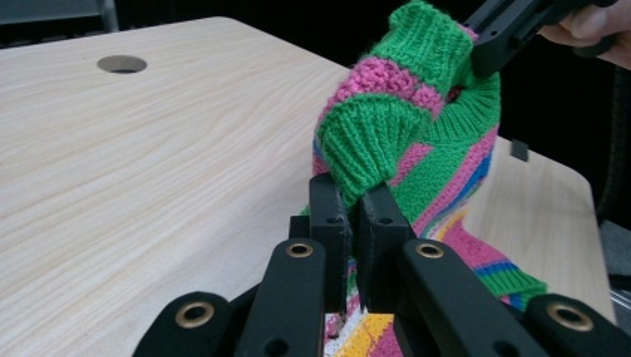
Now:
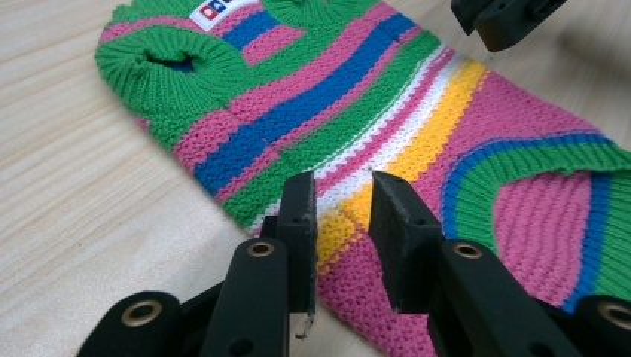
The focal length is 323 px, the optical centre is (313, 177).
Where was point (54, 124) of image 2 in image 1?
[67, 246]
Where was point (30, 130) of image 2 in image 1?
[49, 251]
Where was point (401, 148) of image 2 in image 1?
hidden
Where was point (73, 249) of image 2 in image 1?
[77, 339]
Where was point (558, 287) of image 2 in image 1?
hidden
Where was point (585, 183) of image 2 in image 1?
hidden
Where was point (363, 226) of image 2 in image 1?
hidden
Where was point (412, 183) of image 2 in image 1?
hidden
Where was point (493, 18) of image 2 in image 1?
moved
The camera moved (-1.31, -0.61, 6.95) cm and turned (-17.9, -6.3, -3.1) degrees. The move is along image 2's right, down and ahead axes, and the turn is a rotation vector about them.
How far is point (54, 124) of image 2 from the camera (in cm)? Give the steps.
In image 1: (67, 246)
Lens distortion: small
Corrected for the turn = (67, 246) rotated by (17.9, 6.3, 3.1) degrees = (121, 131)
Parallax in x = 121 − 54 = 67 px
Pixels from centre = 121 − 313 = -192 px
Depth = (focal length × move right − pixels from centre × move ahead) / parallax = (323 × (-1.31) − (-192) × 6.95) / 67 = (-423.13 − (-1334.4)) / 67 = 911.27 / 67 = 13.6 cm
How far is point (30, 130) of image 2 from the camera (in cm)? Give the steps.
In image 1: (49, 251)
Lens distortion: small
Corrected for the turn = (49, 251) rotated by (17.9, 6.3, 3.1) degrees = (106, 135)
Parallax in x = 106 − 30 = 76 px
Pixels from centre = 106 − 313 = -207 px
Depth = (focal length × move right − pixels from centre × move ahead) / parallax = (323 × (-1.31) − (-207) × 6.95) / 76 = (-423.13 − (-1438.65)) / 76 = 1015.52 / 76 = 13.4 cm
